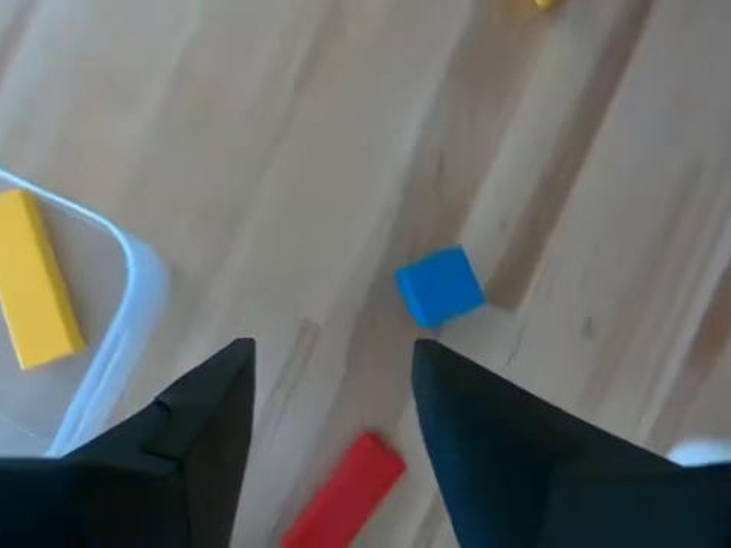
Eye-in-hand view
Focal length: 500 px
<question>To widen the gap between the yellow block near 11,233 and the blue block near 440,289 by nudging only the blue block near 440,289, which side of the blue block near 440,289 do you touch, left or right, in the camera's view?</question>
<answer>left</answer>
<question>With the origin at the yellow block near 11,233 and x increasing to the left in the image, is the blue block near 440,289's x coordinate positive or negative?</question>
<answer>negative</answer>
